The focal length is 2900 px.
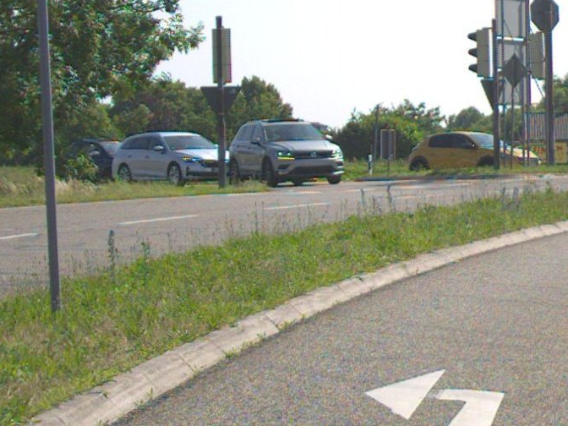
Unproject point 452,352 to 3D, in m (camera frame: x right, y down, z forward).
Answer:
(0.98, 0.80, 16.84)

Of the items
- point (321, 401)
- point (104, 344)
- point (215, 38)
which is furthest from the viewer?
point (215, 38)

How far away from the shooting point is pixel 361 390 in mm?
14672

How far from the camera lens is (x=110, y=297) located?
18.5 m

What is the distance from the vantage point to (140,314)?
1740 centimetres

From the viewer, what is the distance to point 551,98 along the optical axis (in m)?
70.2

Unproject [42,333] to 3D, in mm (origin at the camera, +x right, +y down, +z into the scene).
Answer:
(-1337, 661, 16134)

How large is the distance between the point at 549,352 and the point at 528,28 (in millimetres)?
52608

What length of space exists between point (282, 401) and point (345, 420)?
0.85 meters

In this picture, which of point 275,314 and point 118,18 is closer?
point 275,314

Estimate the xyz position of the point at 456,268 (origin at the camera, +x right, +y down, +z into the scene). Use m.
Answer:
(1.49, 0.47, 24.90)

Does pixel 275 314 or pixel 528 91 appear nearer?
pixel 275 314

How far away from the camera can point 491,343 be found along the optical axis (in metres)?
17.5

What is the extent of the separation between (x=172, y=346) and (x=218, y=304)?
6.35 feet

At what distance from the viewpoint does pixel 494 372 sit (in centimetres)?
1563

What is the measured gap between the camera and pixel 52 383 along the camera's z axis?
1353 cm

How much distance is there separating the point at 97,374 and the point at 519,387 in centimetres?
222

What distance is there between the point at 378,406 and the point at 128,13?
110 feet

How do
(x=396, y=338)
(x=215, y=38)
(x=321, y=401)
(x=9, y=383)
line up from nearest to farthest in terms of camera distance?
(x=9, y=383) → (x=321, y=401) → (x=396, y=338) → (x=215, y=38)

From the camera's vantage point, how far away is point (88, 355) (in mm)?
15102

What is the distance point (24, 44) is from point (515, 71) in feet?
74.6

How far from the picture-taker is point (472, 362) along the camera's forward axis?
16344mm

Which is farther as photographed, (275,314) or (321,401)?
(275,314)
